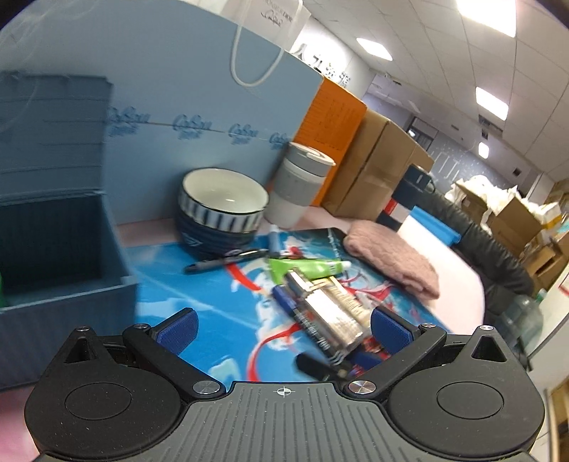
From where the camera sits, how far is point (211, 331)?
0.239m

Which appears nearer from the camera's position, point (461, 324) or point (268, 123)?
point (268, 123)

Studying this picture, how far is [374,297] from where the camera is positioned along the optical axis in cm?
42.1

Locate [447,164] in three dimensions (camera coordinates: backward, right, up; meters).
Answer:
(-5.279, 3.870, 1.935)

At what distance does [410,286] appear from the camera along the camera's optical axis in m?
0.490

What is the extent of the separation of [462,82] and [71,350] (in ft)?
14.983

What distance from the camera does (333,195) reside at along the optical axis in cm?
63.9

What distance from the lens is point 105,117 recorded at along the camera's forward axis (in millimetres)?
162

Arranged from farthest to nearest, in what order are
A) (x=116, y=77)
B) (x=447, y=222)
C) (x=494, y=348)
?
(x=447, y=222)
(x=116, y=77)
(x=494, y=348)

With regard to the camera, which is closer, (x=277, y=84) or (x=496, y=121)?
(x=277, y=84)

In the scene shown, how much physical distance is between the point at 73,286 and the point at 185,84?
9.18 inches

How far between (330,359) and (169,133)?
30.9 centimetres

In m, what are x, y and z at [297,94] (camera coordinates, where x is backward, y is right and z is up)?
(-0.364, 0.019, 0.233)

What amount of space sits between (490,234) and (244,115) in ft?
5.655

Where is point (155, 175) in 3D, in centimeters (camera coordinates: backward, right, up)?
(-28.3, -15.5, 8.3)

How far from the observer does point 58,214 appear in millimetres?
155

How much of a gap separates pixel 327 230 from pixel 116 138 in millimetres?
441

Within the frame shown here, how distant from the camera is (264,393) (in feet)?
0.188

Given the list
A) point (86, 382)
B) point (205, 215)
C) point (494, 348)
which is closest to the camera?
point (86, 382)

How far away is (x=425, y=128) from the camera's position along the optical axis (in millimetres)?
5465

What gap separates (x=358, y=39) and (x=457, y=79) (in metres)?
1.952

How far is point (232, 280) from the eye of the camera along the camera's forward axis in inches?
12.18

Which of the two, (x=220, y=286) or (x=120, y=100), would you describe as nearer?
(x=120, y=100)
